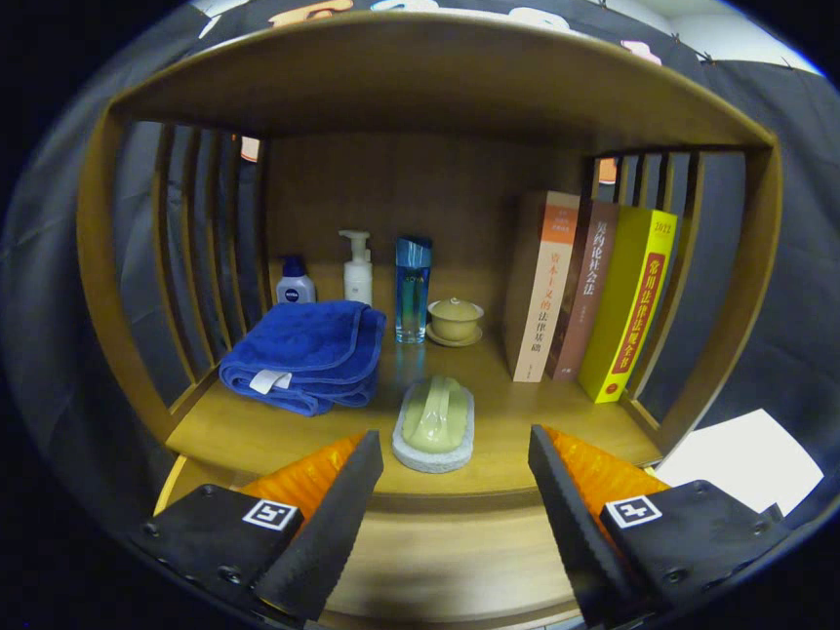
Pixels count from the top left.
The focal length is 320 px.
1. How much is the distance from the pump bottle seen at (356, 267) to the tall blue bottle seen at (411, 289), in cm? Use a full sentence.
The pump bottle seen at (356, 267) and the tall blue bottle seen at (411, 289) are 9.4 cm apart.
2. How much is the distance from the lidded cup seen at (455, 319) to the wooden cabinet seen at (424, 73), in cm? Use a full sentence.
The lidded cup seen at (455, 319) and the wooden cabinet seen at (424, 73) are 36.5 cm apart.
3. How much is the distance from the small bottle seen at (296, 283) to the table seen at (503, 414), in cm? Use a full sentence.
The small bottle seen at (296, 283) and the table seen at (503, 414) are 38.0 cm apart.
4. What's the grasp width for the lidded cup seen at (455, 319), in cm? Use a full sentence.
Edge to edge, the lidded cup seen at (455, 319) spans 7.8 cm.
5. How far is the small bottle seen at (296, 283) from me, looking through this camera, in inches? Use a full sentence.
The distance from the camera to the small bottle seen at (296, 283) is 18.3 in.
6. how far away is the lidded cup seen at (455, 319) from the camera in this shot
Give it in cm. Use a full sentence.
From where the picture was taken, the lidded cup seen at (455, 319) is about 46.6 cm away.
